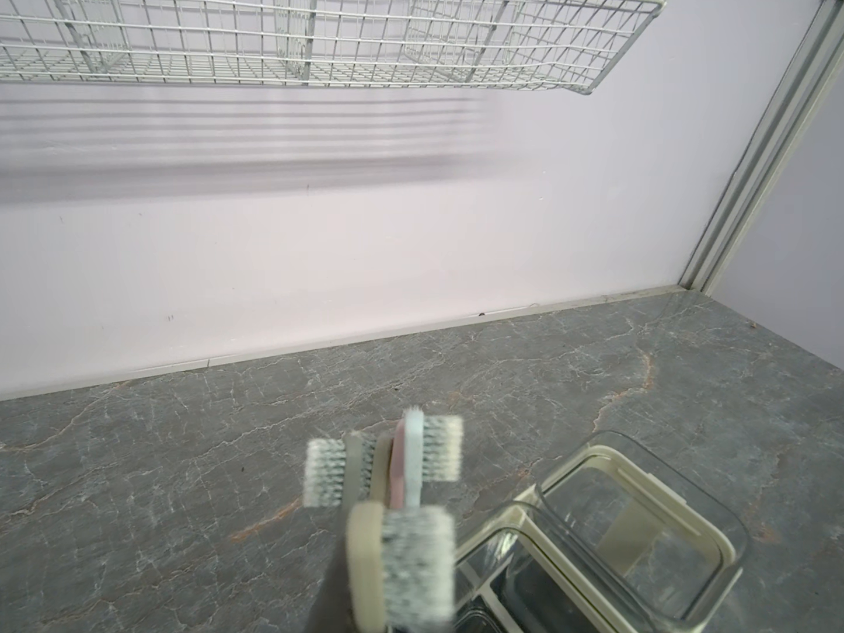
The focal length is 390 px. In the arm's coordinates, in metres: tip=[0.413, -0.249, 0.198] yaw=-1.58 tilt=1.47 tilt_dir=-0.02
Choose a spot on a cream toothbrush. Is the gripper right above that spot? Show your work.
Cream toothbrush: at (365, 571)
Going straight down, the gripper lands at: (369, 557)
Error right in the image: about -0.002 m
Error up in the image: about -0.017 m
Image right, in the arm's axes = (cos(yaw), sin(yaw)) = (cos(-1.58), sin(-1.58)) = (-0.009, -1.000)
Image up, in the arm's axes = (-sin(yaw), cos(yaw)) = (1.000, -0.009)
Move = error right * image right + error up * image up = -0.002 * (-0.009, -1.000) + (-0.017) * (1.000, -0.009) = (-0.017, 0.002) m
Target = tip + move = (0.413, -0.249) + (-0.017, 0.002) = (0.396, -0.247) m
Length of the move = sqrt((-0.017)^2 + 0.002^2) = 0.017 m
Lined up (within 0.02 m)? 0.017 < 0.02, so yes
